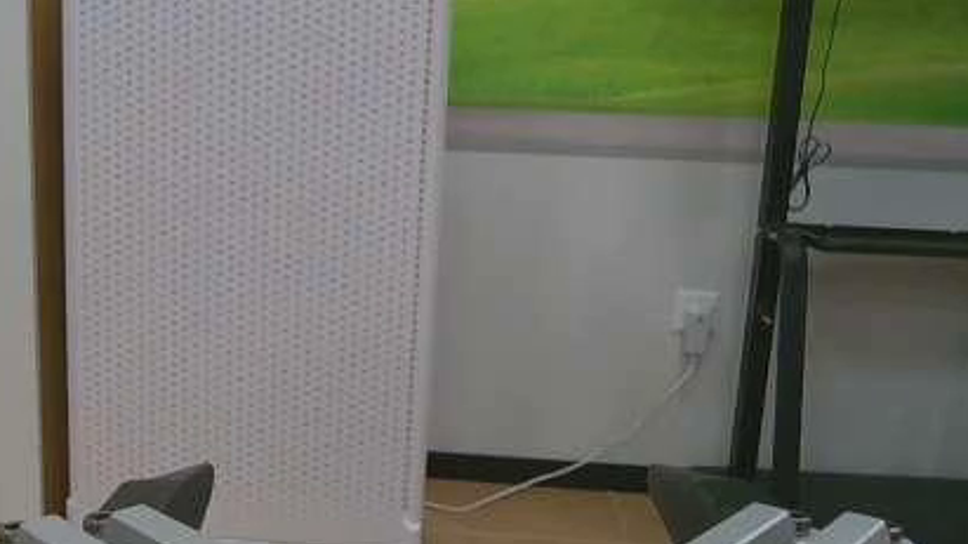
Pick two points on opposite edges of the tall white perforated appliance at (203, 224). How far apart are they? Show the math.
True size ~ 54.9 cm
Edge pixels: (66, 221), (436, 230)
Size in the image = sqrt((436 - 66)**2 + (230 - 221)**2) = 370 px
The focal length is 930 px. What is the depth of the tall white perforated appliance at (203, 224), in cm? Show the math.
Depth = focal length * true size / size in the image = 930 * 54.9 / 370 = 138.0 cm
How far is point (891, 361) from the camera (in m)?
1.84
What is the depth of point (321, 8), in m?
1.29
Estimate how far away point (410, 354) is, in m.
1.37
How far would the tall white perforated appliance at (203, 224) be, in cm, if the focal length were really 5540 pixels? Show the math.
Depth = focal length * true size / size in the image = 5540 * 54.9 / 370 = 822.0 cm
